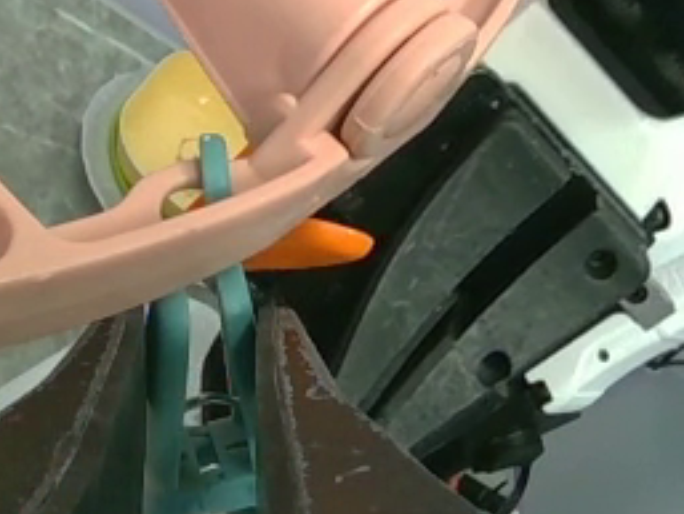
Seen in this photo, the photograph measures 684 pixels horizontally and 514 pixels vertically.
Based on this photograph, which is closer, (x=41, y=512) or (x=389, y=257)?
(x=41, y=512)

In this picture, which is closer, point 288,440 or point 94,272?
point 288,440

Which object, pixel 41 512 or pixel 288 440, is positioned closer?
pixel 41 512

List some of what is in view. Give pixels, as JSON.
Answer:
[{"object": "teal clip", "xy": [208, 454]}]

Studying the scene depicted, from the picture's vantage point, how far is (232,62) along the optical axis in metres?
0.154

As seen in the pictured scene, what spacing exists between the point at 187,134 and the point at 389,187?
482 mm

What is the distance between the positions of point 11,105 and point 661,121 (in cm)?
53.6

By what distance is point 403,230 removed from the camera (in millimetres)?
230

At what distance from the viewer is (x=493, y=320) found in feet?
0.768

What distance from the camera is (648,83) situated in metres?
0.238

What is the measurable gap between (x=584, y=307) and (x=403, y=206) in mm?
46

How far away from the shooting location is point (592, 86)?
0.801 ft

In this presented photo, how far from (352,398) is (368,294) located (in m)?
0.022

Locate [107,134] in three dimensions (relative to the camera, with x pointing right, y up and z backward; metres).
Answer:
(-0.156, 0.081, -0.679)

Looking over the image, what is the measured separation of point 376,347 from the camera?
22.5 cm

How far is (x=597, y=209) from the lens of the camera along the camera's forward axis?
0.235 m

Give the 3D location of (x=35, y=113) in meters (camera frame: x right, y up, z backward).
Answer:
(-0.210, 0.098, -0.696)

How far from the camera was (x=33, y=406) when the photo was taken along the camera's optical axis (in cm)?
10.1
